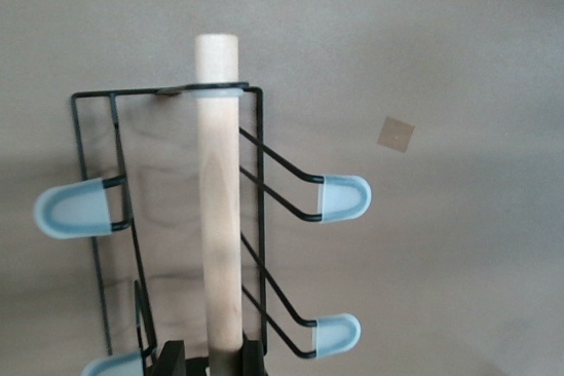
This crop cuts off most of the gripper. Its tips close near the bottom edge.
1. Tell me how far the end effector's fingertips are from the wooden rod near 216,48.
12 cm
